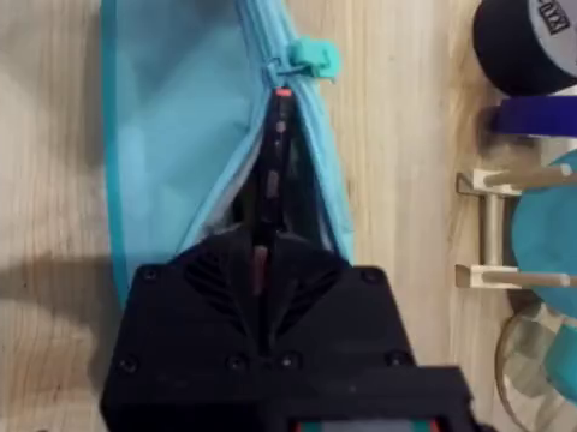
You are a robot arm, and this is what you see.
Depth-wise, which is further back, the black pen at (274,162) or the spot at pixel (247,366)? Answer in JSON.
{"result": "black pen at (274,162)"}
The spot at pixel (16,145) — depth in centimetres? Answer in JSON.
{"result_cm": 22.3}
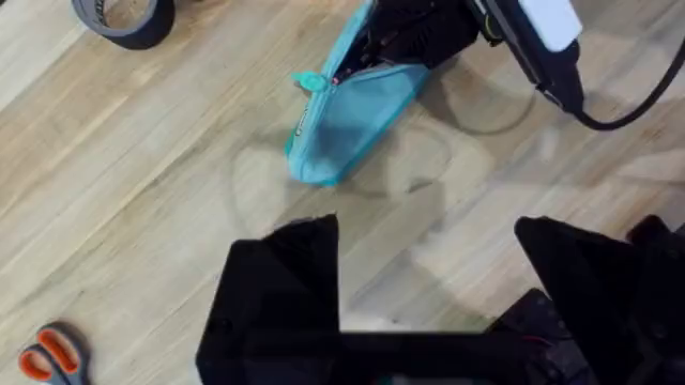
Depth-wise, which is further back, the bag at (343,122) or the spot at pixel (594,59)? Answer in JSON.
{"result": "spot at pixel (594,59)"}
The spot at pixel (208,68) — depth in centimetres? Answer in JSON.
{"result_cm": 47.4}
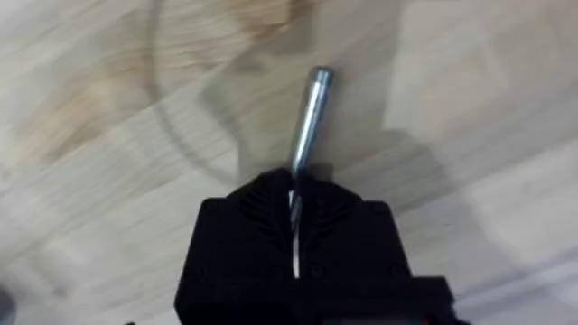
Depth-wise, which is further back, the spot at pixel (455,257) or the pen at (308,117)? Answer in JSON.
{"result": "spot at pixel (455,257)"}
The spot at pixel (117,16) — depth in centimetres? Answer in JSON.
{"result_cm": 17.5}
